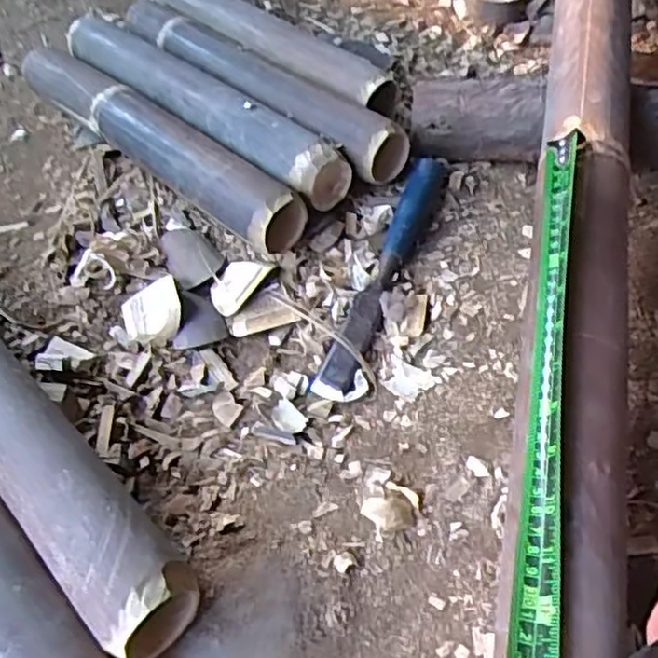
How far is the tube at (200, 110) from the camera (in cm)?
63.2
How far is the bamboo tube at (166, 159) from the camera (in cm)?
62.0
